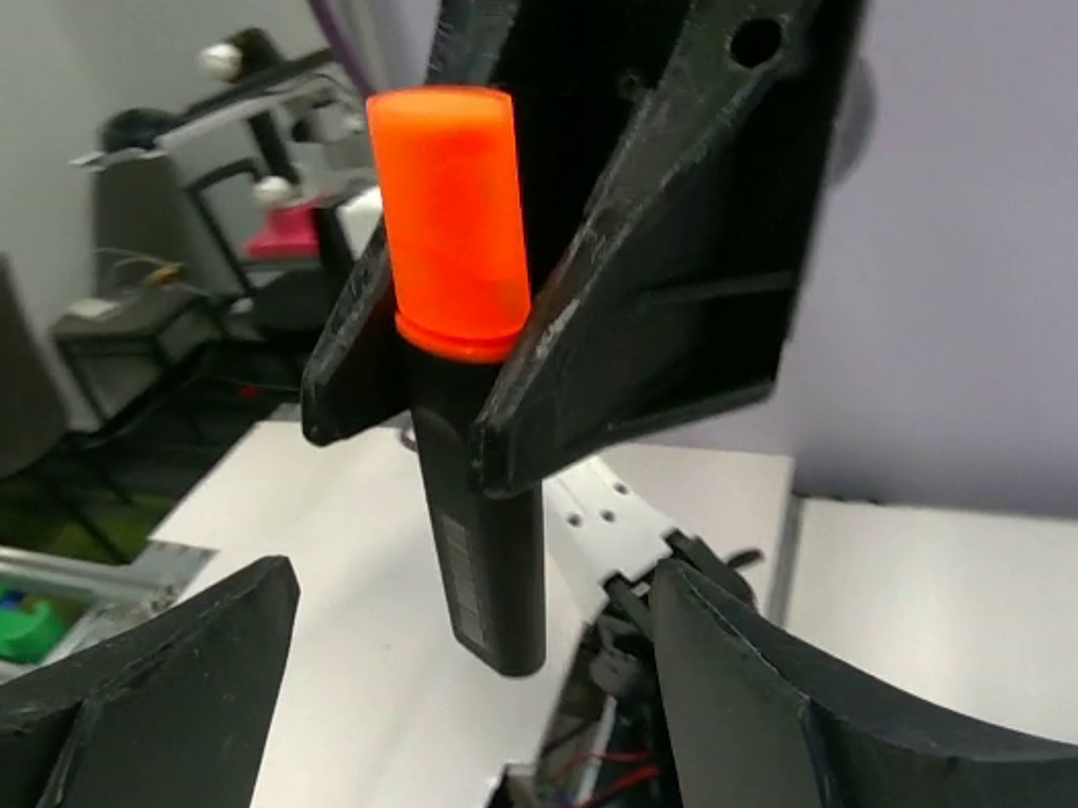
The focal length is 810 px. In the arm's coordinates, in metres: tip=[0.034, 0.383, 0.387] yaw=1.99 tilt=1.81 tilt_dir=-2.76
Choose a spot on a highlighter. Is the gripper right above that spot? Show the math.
Highlighter: at (444, 140)
Where the gripper would land: (468, 575)
Error right in the picture ≈ 0.013 m (measured in the arm's xy plane; from this camera angle, the point appears left of the landing spot)
Error up in the picture ≈ -0.001 m
Picture right, in the arm's axes = (cos(yaw), sin(yaw)) = (cos(1.99), sin(1.99)) = (-0.407, 0.913)
Picture up, in the arm's axes = (-sin(yaw), cos(yaw)) = (-0.913, -0.407)
Move = error right * picture right + error up * picture up = 0.013 * (-0.407, 0.913) + (-0.001) * (-0.913, -0.407) = (-0.004, 0.012) m
New position = tip + move = (0.034, 0.383) + (-0.004, 0.012) = (0.030, 0.395) m
Length of the move = sqrt((-0.004)^2 + 0.012^2) = 0.013 m
Lined up (within 0.02 m)? 0.013 < 0.02, so yes
